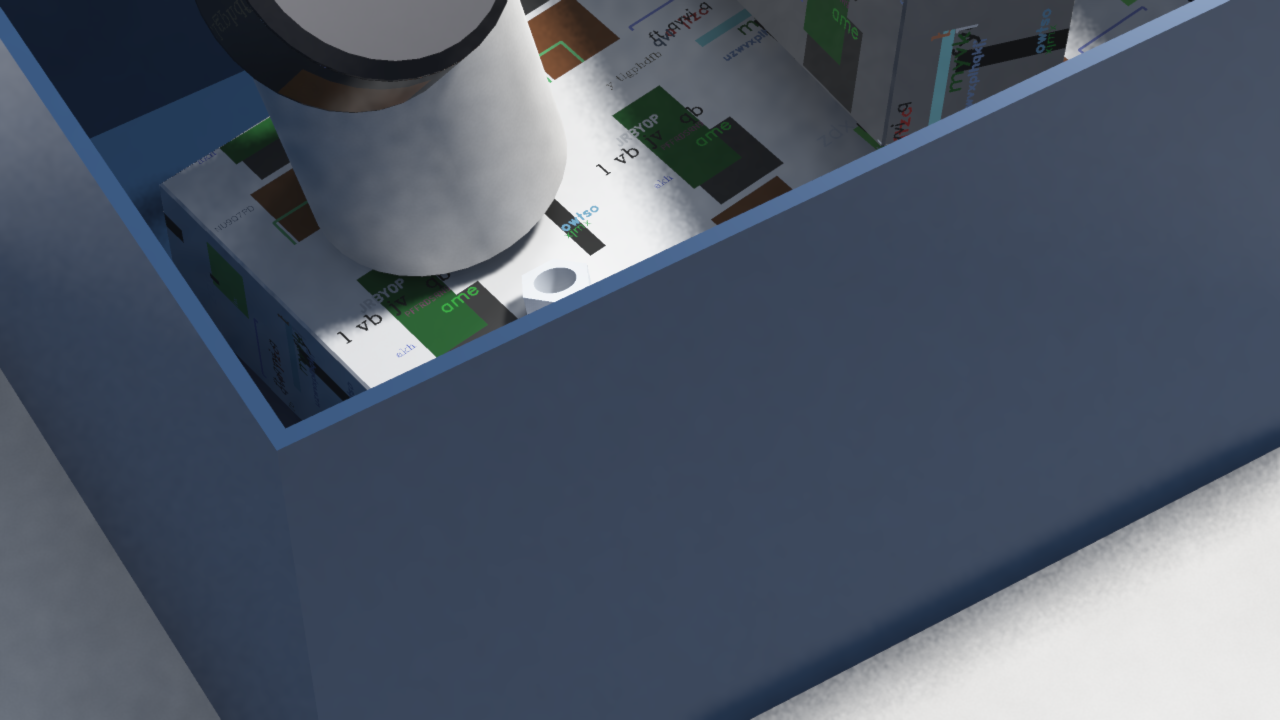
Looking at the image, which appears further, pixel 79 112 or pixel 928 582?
pixel 79 112

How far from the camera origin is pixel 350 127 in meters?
1.125

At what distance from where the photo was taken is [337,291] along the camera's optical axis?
1186 millimetres

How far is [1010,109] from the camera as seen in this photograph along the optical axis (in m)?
1.011

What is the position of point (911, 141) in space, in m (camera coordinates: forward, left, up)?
(1.003, -0.067, 0.054)

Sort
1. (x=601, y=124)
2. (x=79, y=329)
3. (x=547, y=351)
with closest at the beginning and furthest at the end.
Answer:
(x=547, y=351) < (x=79, y=329) < (x=601, y=124)

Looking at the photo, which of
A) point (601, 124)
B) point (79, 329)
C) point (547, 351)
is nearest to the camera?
point (547, 351)

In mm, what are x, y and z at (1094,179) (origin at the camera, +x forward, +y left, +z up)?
(1055, -118, 47)

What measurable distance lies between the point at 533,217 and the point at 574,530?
6.56 inches

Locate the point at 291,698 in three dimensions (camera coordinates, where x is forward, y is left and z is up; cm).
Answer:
(105.9, 9.1, -8.8)

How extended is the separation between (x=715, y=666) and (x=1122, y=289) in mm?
154

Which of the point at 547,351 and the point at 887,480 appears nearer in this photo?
the point at 547,351

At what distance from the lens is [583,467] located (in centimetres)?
102.3

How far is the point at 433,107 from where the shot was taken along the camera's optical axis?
112.4cm

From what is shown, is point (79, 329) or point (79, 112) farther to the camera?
point (79, 112)

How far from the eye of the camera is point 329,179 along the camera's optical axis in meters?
1.154

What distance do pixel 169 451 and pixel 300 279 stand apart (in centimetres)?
13.6

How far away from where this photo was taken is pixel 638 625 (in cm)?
109.1

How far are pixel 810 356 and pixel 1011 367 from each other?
0.081 metres

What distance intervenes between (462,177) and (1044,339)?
0.571ft

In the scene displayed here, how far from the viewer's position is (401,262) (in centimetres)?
117.9

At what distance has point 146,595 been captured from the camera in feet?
3.893

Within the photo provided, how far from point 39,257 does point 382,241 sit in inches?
4.30
